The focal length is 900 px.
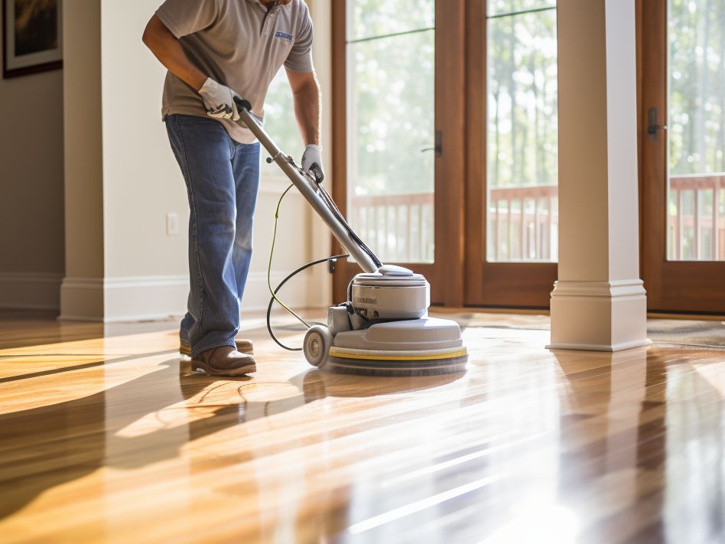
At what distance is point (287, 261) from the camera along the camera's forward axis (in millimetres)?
5377

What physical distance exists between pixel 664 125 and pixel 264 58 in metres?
2.63

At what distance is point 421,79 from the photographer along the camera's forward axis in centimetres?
518

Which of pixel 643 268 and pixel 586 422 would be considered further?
pixel 643 268

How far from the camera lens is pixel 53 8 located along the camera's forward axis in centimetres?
490

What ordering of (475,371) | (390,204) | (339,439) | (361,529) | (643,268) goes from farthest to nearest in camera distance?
(390,204) → (643,268) → (475,371) → (339,439) → (361,529)

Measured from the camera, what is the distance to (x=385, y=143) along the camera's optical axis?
533 centimetres

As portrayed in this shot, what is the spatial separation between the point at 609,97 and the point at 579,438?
5.56 ft

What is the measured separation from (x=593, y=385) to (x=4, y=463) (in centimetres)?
135

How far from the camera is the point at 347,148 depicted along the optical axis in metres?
5.43

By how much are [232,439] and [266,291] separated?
12.1ft

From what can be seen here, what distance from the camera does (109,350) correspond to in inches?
120

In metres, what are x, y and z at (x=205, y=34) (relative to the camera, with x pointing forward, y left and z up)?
(2.40, 0.41, 0.62)

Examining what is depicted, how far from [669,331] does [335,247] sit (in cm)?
244

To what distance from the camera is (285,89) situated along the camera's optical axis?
5331mm

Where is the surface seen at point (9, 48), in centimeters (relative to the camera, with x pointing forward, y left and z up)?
(516, 199, 126)

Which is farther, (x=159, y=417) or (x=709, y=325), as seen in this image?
(x=709, y=325)

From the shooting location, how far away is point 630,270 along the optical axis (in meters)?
3.05

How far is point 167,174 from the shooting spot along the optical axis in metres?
4.62

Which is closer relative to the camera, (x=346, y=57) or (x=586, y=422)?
(x=586, y=422)

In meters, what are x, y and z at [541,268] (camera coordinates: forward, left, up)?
(4.78, -0.95, 0.02)

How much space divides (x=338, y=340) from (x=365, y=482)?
1.18m

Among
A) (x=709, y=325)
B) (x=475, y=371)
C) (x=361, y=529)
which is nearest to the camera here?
(x=361, y=529)
